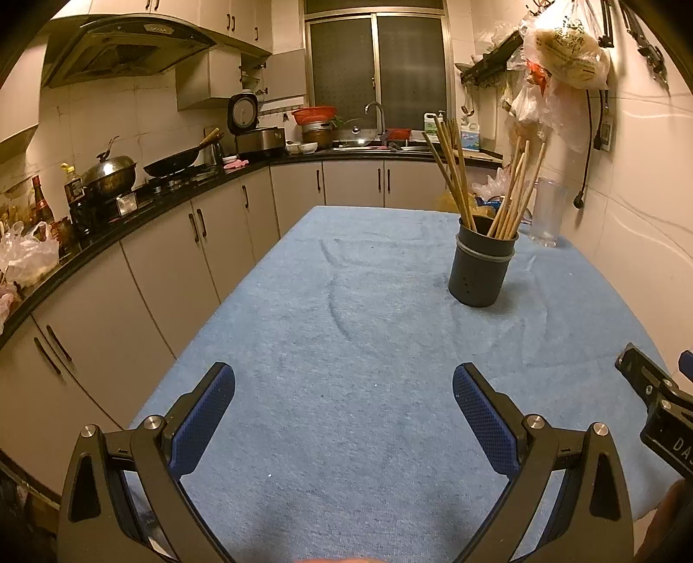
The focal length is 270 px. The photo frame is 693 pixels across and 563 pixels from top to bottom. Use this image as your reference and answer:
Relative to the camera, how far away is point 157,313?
2.663 ft

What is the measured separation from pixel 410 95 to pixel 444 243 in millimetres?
1847

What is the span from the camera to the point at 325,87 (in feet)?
5.57

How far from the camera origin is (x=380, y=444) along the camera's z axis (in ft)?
0.61

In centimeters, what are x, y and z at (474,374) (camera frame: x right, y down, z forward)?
(5.1, 3.3, 9.1)

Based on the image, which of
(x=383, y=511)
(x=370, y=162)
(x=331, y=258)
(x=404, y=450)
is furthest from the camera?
(x=370, y=162)

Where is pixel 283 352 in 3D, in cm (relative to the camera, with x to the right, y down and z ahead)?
(-6.4, 6.8, 27.5)

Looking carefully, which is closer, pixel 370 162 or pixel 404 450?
pixel 404 450

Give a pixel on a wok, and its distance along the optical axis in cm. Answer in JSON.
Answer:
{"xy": [178, 160], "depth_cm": 101.0}

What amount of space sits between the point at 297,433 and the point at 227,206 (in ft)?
4.10

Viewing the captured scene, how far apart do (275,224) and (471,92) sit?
5.734ft

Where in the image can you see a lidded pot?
[111, 173]

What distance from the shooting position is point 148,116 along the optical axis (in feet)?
3.18

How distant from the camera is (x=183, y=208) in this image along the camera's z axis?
35.36 inches

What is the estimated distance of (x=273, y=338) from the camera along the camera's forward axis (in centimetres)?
29.4

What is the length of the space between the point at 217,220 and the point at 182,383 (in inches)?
42.30

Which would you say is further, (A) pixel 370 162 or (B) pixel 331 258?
(A) pixel 370 162

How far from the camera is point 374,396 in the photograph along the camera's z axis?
0.23 m

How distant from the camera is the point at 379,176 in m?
1.47
